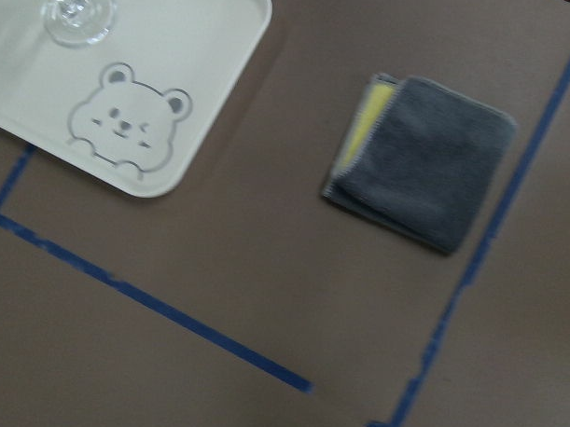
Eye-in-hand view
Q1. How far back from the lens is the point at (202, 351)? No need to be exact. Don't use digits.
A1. thirty-six centimetres

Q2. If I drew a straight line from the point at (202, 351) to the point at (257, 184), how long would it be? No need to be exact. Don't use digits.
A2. fifteen centimetres

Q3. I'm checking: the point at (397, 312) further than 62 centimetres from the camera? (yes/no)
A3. no

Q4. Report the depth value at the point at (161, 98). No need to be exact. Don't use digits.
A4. thirty-nine centimetres

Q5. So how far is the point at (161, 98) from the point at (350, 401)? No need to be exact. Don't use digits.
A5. thirty-one centimetres

